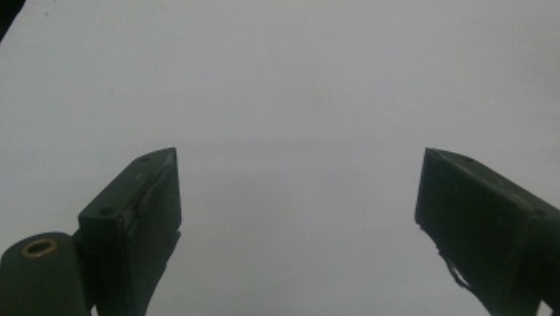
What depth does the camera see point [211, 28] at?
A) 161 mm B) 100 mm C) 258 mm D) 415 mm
C

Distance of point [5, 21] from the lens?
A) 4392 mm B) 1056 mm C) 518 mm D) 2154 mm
B

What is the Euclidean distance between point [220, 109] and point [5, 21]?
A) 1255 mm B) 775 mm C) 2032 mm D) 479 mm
A

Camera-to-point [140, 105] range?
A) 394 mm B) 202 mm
B

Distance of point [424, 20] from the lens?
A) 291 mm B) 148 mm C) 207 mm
A

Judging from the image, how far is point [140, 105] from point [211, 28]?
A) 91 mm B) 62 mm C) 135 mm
A

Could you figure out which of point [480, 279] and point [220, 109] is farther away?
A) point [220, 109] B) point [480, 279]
A

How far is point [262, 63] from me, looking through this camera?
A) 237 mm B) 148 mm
A

